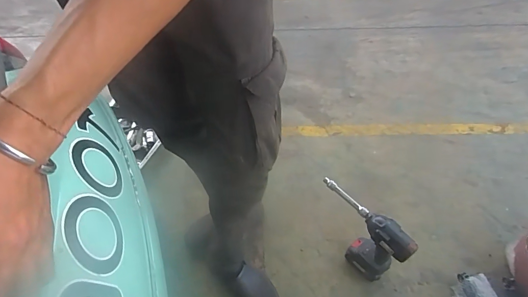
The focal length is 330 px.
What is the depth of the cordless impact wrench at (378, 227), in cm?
91.0
